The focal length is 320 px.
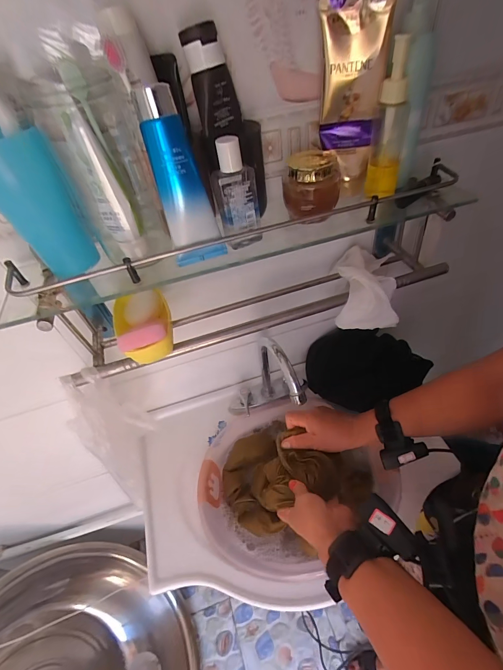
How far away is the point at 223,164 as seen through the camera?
1.142ft

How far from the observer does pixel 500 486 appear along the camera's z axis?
267mm

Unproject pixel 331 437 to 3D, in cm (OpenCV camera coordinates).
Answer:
(13.0, 16.9, 48.1)

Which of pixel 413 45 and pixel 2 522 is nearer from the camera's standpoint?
pixel 413 45

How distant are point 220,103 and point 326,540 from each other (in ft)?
1.62

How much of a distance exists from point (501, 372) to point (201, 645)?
1223 millimetres

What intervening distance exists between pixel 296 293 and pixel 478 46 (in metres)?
0.38

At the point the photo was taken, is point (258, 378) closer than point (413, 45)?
No

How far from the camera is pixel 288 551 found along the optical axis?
48.8 centimetres

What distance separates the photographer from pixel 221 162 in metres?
0.35

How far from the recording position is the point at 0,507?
818mm

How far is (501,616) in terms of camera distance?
9.18 inches

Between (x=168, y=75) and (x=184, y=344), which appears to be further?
(x=184, y=344)

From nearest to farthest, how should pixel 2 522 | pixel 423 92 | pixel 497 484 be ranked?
pixel 497 484, pixel 423 92, pixel 2 522

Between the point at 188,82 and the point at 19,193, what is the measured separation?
0.686ft

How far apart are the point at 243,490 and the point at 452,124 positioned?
68.0 centimetres

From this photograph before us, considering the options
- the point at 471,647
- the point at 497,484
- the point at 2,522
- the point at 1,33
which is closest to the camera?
the point at 471,647

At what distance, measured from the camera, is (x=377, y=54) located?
1.180ft

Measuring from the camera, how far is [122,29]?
321 millimetres

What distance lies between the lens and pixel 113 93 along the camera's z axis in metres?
0.34

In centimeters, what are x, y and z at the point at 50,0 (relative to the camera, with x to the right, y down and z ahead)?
(-17.5, -29.3, 33.2)

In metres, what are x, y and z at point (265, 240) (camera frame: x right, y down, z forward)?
(0.021, -0.112, 0.405)

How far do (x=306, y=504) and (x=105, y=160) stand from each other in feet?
1.45
